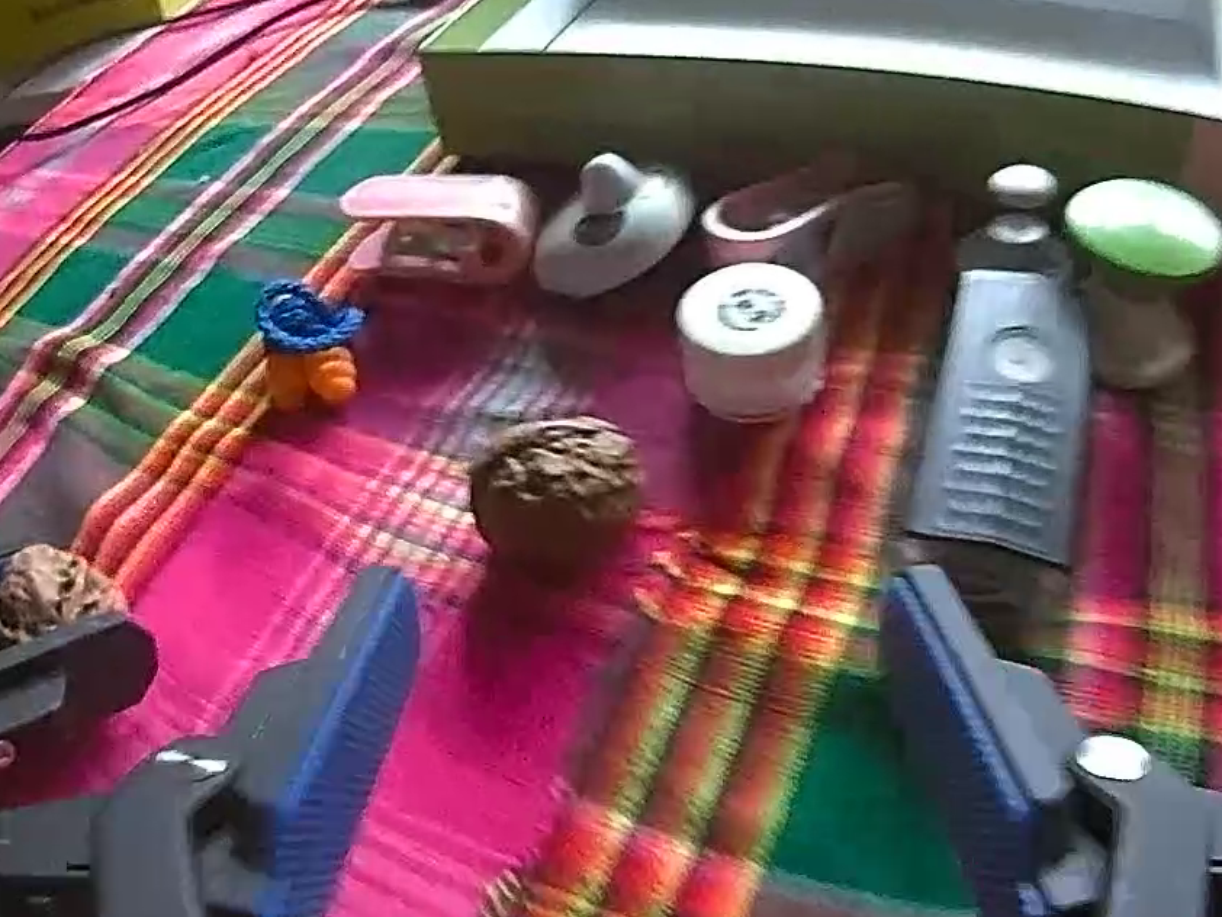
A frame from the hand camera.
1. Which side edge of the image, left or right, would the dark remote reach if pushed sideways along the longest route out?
left
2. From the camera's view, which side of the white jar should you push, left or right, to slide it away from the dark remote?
right
